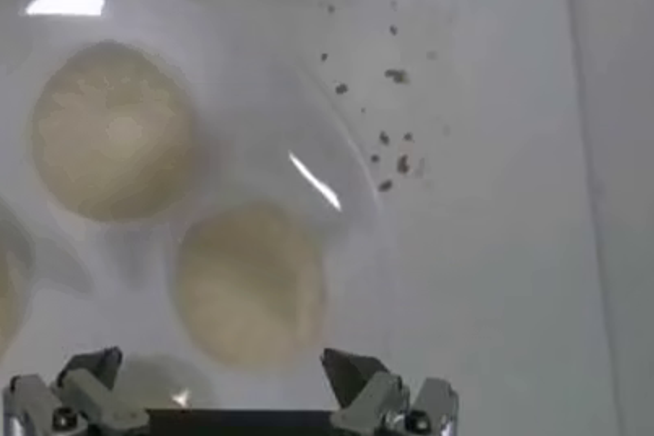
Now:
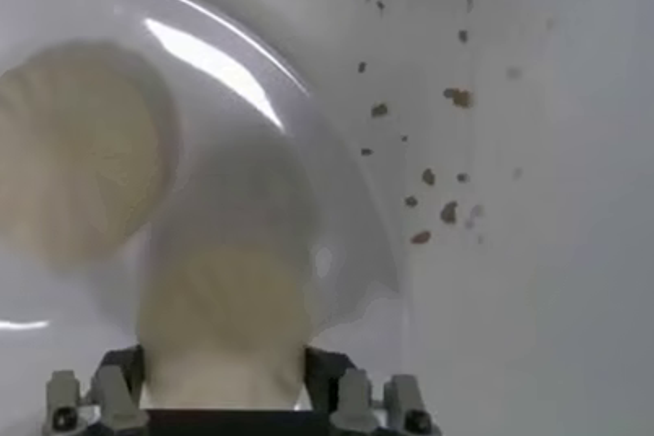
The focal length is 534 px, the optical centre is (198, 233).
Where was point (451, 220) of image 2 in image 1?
[405, 170]
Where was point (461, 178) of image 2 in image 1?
[408, 137]
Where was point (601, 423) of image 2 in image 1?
[533, 319]
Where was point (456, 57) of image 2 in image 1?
[390, 46]
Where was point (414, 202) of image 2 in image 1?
[376, 158]
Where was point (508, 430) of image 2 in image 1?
[469, 331]
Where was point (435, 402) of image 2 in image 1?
[413, 315]
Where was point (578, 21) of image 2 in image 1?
[471, 17]
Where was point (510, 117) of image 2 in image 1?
[435, 89]
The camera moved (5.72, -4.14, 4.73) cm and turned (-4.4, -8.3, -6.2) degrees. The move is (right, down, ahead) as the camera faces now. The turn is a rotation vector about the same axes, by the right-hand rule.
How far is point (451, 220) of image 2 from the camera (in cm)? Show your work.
In image 1: (405, 170)
Lens distortion: small
Without the rotation = (405, 170) rotated by (4.4, 8.3, 6.2) degrees = (511, 151)
Shift in y = 151 - 220 = -69 px
Pixels from centre = 151 - 233 = -82 px
Depth = (focal length * move down - pixels from centre * move ahead) / shift = (534 * (-4.14) - (-82) * 4.73) / (-69) = (-2210.76 - (-387.86)) / (-69) = -1822.9 / (-69) = 26.4 cm
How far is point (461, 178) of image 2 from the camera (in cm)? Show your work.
In image 1: (408, 137)
Lens distortion: small
Without the rotation = (408, 137) rotated by (4.4, 8.3, 6.2) degrees = (520, 115)
Shift in y = 115 - 178 = -63 px
Pixels from centre = 115 - 233 = -118 px
Depth = (focal length * move down - pixels from centre * move ahead) / shift = (534 * (-4.14) - (-118) * 4.73) / (-63) = (-2210.76 - (-558.14)) / (-63) = -1652.62 / (-63) = 26.2 cm
